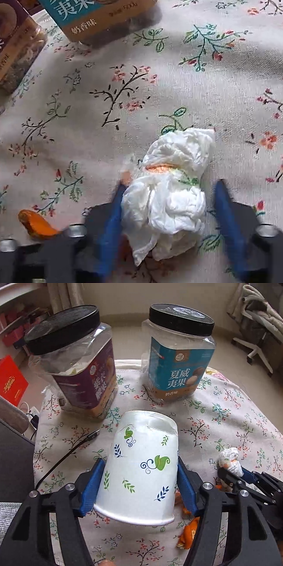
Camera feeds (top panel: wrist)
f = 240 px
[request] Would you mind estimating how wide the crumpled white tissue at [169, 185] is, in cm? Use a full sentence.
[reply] A grasp on the crumpled white tissue at [169, 185] requires a jaw opening of about 3.6 cm.
